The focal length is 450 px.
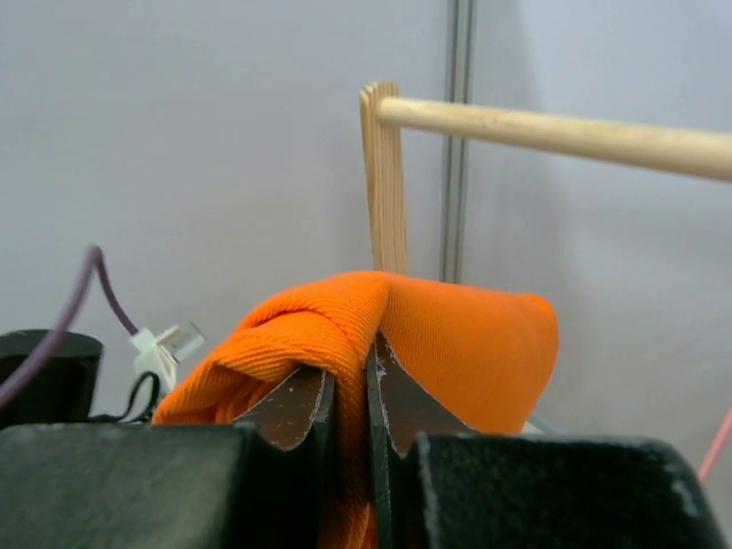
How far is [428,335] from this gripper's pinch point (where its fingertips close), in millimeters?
35

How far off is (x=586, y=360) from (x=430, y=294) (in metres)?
0.627

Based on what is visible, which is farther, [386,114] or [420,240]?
[420,240]

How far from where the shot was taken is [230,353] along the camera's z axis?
11.0 cm

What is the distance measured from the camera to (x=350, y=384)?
0.098m

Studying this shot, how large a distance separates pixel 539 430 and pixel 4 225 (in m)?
0.827

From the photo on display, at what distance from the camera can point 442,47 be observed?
670mm

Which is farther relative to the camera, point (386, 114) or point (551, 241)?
point (551, 241)

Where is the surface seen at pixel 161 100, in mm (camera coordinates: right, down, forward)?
(-224, -195, 487)

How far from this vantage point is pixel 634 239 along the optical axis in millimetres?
586

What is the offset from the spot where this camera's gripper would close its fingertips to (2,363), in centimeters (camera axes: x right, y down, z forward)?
(-19.7, 2.7, 9.5)

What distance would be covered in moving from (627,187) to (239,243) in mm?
513

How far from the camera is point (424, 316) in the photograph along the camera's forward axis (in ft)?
0.564

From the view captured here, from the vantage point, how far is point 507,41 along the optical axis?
633mm

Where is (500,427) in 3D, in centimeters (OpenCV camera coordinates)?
(6.7, 7.4, 22.1)

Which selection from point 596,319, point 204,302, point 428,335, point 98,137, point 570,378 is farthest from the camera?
point 570,378

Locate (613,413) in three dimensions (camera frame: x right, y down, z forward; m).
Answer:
(0.387, 0.211, 0.694)

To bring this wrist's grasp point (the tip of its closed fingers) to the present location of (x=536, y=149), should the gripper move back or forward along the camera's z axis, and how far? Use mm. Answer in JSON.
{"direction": "forward", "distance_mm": 225}

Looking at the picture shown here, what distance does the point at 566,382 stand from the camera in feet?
2.465

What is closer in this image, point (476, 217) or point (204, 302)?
point (204, 302)

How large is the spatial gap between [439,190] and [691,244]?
38.3 centimetres

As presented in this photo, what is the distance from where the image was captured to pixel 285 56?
0.545 metres

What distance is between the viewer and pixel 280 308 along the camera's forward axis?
126mm

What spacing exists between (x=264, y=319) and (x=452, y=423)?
6.6 cm

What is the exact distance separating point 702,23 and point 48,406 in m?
0.658

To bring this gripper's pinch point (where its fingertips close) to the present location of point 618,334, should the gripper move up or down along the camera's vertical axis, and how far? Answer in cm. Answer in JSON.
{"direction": "down", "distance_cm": 6.2}

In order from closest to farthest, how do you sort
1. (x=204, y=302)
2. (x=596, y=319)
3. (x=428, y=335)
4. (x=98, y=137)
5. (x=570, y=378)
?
(x=428, y=335) < (x=98, y=137) < (x=204, y=302) < (x=596, y=319) < (x=570, y=378)
